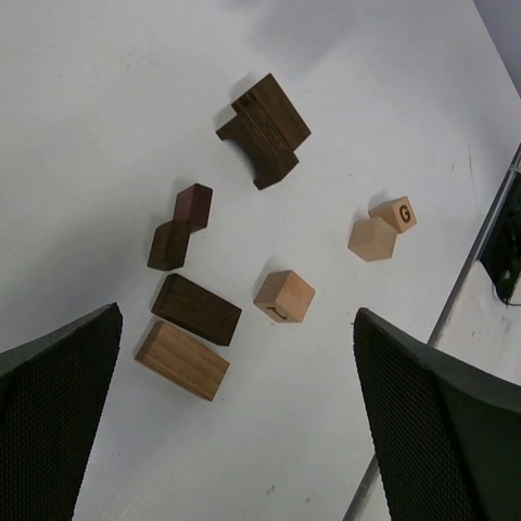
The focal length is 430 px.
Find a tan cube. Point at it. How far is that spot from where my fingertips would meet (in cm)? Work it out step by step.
Where the fingertips would meet: pixel (234, 313), depth ≈ 14.9 cm
Tan cube: pixel (286, 295), depth ≈ 31.8 cm
Ahead = object depth - fingertip depth = 31.8 - 14.9 = 16.9 cm
Right of the fingertips ≈ 3.2 cm
Down from the fingertips ≈ 0.7 cm
Straight-line distance = √(ahead² + right² + down²) = √(16.9² + 3.2² + 0.7²) = 17.2 cm
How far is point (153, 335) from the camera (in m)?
0.276
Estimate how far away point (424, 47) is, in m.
0.531
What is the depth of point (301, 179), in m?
0.381
